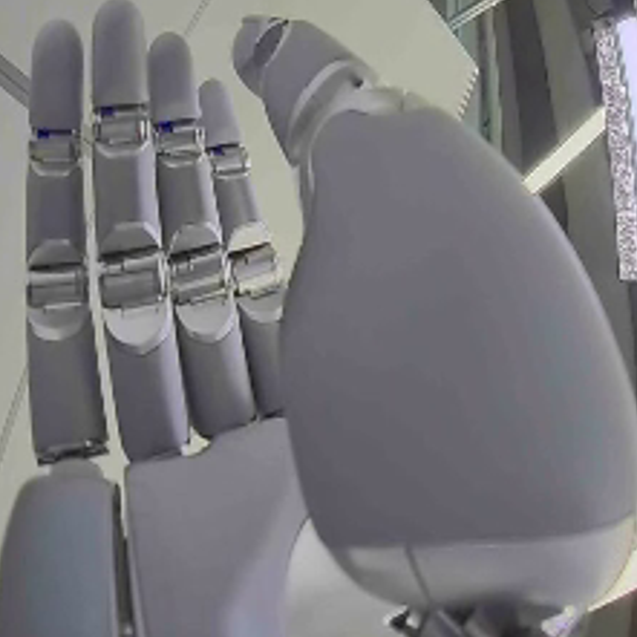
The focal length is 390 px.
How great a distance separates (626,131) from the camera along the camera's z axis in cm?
50.2

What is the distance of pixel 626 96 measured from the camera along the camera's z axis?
0.492 metres

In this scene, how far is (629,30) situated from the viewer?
1.514ft

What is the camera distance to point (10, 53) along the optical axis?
0.672 m

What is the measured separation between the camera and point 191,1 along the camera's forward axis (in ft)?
3.220

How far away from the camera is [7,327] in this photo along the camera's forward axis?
92.7cm

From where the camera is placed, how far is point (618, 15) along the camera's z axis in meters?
0.468

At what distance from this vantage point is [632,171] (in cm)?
50.4
